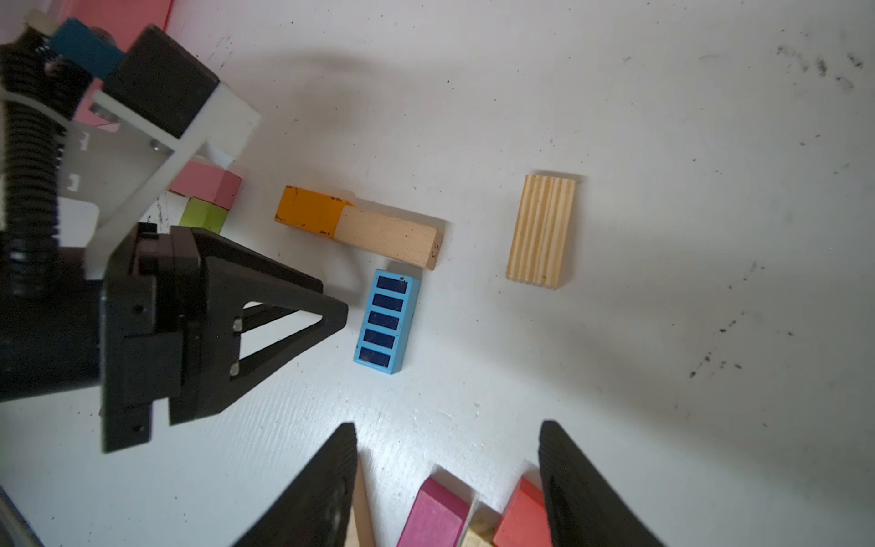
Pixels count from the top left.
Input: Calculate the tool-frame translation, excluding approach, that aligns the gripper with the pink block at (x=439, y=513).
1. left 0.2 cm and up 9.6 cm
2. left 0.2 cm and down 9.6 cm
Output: 2
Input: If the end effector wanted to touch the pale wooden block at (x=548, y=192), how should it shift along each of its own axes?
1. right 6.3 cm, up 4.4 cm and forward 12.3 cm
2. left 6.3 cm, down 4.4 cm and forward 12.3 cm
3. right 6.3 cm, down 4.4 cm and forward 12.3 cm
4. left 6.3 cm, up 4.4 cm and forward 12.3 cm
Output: 1
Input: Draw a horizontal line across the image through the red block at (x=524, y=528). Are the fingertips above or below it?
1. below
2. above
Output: 2
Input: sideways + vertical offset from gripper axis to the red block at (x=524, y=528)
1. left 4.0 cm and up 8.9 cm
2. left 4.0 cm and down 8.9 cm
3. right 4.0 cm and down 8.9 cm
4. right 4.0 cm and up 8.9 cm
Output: 3
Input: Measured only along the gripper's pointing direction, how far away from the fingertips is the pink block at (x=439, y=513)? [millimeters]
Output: 30 mm
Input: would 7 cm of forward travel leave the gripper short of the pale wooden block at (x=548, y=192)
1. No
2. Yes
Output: 2
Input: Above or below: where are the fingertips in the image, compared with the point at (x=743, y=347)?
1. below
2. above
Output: 1
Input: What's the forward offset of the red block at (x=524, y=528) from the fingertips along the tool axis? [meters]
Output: 0.021 m
